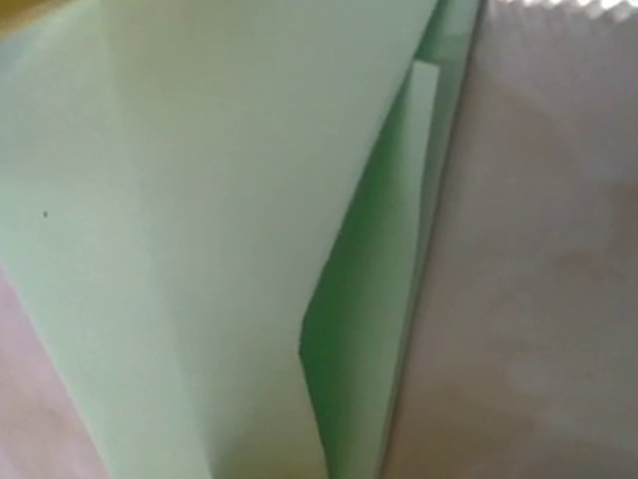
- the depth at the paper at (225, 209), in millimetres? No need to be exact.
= 79
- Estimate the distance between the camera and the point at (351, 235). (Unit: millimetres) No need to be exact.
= 72
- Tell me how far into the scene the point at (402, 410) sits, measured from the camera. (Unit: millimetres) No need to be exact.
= 75
